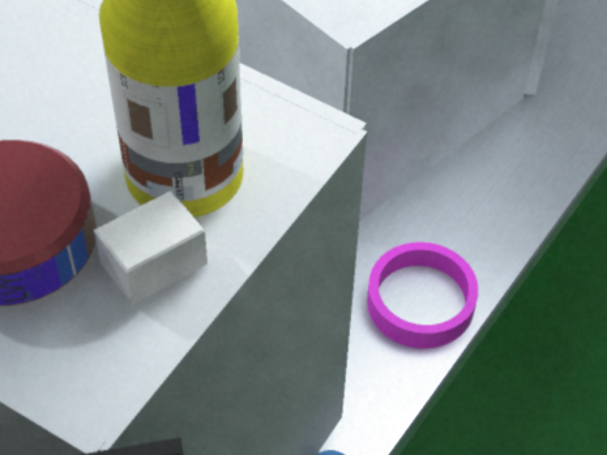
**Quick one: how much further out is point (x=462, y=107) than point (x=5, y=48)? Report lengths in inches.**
roughly 14.3 inches

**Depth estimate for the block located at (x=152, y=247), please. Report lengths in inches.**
roughly 22.9 inches

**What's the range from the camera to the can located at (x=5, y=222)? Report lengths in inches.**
roughly 23.0 inches

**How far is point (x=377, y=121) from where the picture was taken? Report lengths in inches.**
roughly 38.0 inches

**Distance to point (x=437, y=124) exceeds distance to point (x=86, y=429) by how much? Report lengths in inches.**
roughly 19.5 inches

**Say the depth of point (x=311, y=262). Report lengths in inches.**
roughly 27.1 inches

